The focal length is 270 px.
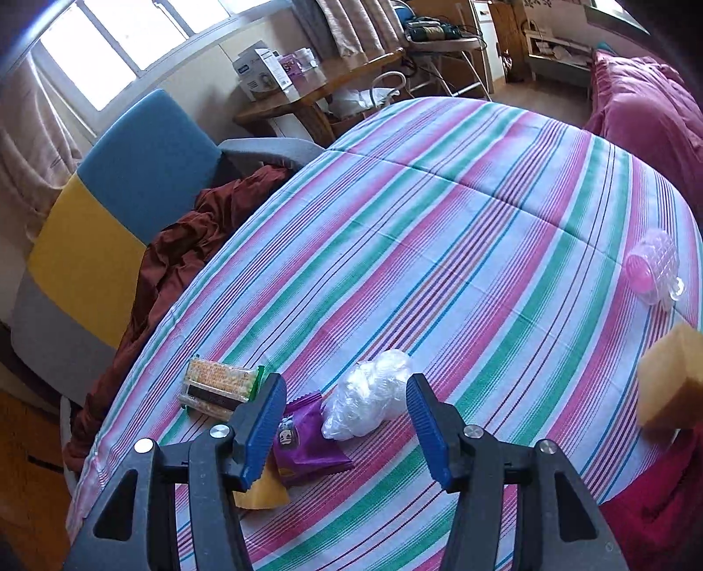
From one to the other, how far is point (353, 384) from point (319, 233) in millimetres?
179

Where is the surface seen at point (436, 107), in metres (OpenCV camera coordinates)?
(0.148, -0.322, 0.333)

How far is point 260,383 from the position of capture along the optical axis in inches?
8.28

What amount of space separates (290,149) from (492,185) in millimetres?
394

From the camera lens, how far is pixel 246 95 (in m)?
0.84

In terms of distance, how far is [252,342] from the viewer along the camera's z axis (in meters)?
0.24

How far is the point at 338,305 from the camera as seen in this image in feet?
0.74

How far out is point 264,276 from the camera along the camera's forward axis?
28.0 centimetres

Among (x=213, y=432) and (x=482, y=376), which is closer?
(x=213, y=432)

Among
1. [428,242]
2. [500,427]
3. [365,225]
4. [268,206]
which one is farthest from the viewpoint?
[268,206]

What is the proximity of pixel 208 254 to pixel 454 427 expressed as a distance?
0.52 m

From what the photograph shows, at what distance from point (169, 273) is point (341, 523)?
1.635 ft

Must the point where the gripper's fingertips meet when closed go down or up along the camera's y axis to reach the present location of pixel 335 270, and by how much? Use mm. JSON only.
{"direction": "up", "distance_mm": 68}

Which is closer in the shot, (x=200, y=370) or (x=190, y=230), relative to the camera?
(x=200, y=370)

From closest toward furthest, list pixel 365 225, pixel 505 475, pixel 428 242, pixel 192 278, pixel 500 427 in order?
1. pixel 505 475
2. pixel 500 427
3. pixel 428 242
4. pixel 365 225
5. pixel 192 278

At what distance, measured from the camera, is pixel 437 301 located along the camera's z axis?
0.631 feet

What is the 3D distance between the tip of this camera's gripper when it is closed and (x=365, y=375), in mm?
29

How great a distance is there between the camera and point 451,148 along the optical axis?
27.0 cm

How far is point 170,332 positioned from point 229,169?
63.4cm

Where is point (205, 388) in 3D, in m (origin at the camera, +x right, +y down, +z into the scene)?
(-0.129, 0.076, 0.217)

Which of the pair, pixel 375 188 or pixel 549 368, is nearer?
pixel 549 368

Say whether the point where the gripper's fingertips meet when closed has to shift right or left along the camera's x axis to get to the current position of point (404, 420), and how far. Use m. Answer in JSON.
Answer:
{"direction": "right", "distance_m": 0.037}

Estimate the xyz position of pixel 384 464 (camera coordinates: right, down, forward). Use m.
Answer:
(0.025, 0.102, 0.151)

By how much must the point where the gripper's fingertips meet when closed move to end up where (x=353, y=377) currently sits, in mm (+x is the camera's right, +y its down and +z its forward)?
(4, 6, 26)

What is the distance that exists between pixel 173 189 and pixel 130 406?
64.7 cm

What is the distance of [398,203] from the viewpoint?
0.26 m

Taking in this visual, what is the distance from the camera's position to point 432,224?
8.96 inches
